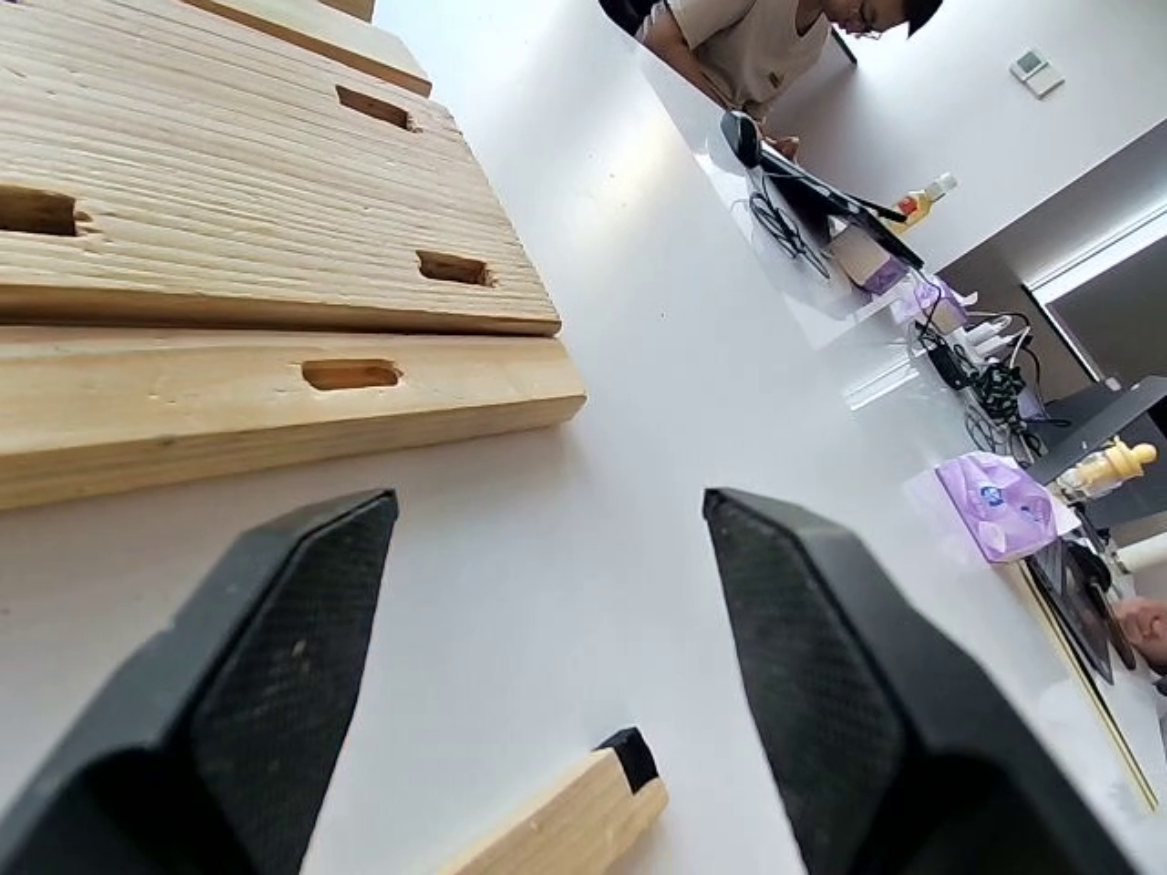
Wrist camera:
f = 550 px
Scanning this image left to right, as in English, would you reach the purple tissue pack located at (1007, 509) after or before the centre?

After.

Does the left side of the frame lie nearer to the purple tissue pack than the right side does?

No.

